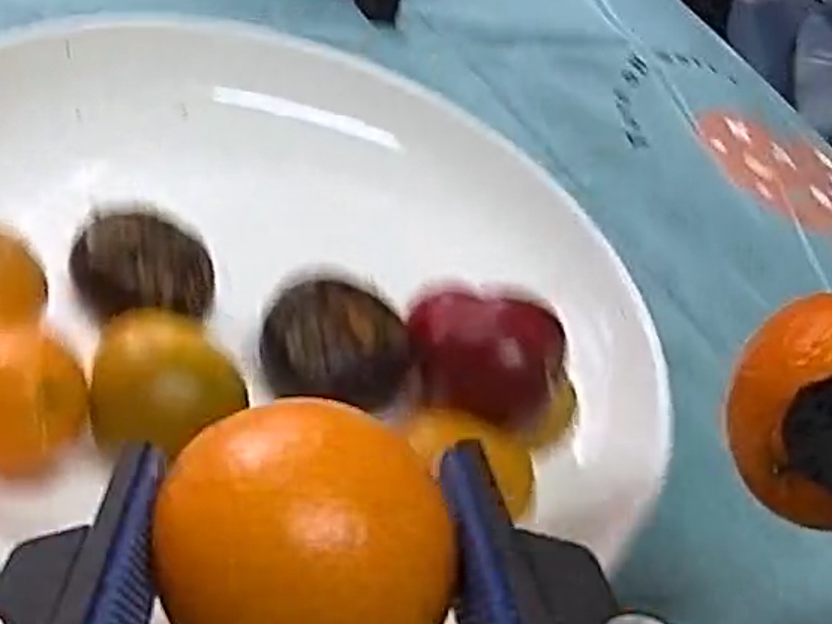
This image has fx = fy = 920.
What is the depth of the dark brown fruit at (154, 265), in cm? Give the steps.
True span ≈ 4.1 cm
Endpoints: (69, 265), (212, 265)
Span in the image = 212 - 69 = 143 px
Distance from the camera = focal length × true span / span in the image = 920 × 4.1 / 143 = 26.4 cm
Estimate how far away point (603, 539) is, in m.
0.220
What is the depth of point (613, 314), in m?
0.302
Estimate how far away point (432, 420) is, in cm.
22.8
